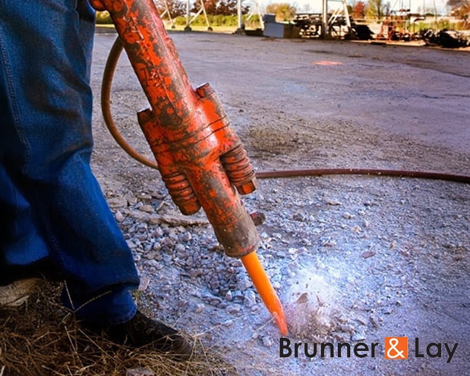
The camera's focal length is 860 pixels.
[request] How far off is the black boot @ <150, 336> from whoever took this picture (meters)? Reply in plain English.
[reply] 2.00 m, roughly.
[request] From where this photo was taken, how far away is the orange chisel bit (meters)? Reply in plain English.
[reply] 2.05 m, roughly.
[request] Say the depth of pixel <96, 215>. I need it in meters. Reply in plain English.
[reply] About 1.92 m from the camera.
[request] Give the depth of pixel <337, 249> relative to the camera. I need it in meters. Reply in plain English.
[reply] 2.52 m, roughly.
